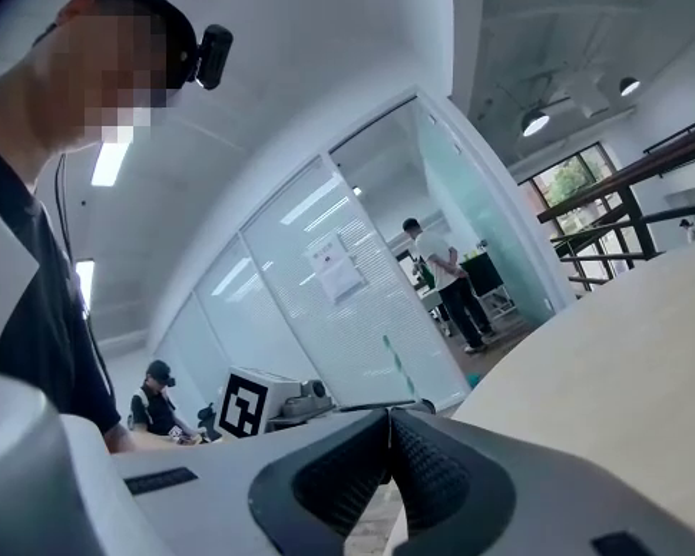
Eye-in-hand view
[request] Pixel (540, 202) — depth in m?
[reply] 3.62 meters
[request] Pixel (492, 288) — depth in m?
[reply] 2.30 meters
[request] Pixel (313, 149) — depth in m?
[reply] 1.77 meters
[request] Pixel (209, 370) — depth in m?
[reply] 2.51 meters
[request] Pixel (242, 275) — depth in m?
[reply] 2.14 meters
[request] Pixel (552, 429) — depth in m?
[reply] 0.17 meters
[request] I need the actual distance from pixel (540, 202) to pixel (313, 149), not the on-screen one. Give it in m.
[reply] 5.00 meters
